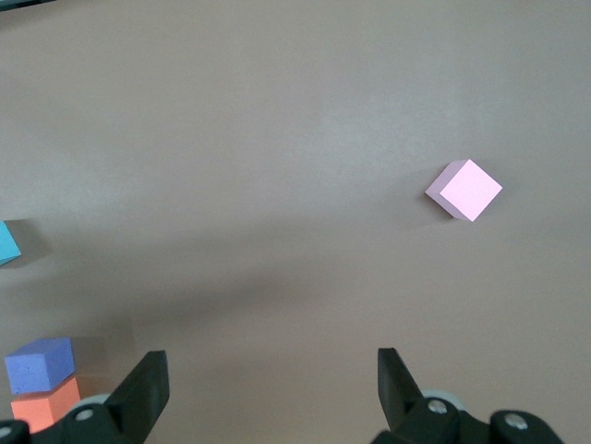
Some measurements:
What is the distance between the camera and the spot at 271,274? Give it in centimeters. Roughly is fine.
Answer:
56
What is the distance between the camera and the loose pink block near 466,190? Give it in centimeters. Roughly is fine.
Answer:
47
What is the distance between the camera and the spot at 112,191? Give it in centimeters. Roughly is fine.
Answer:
56
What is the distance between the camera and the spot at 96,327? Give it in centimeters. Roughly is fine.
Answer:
59
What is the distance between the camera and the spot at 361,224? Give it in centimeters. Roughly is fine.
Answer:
55
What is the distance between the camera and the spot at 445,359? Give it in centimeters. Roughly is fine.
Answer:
57
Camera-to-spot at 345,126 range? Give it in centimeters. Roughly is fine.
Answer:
53
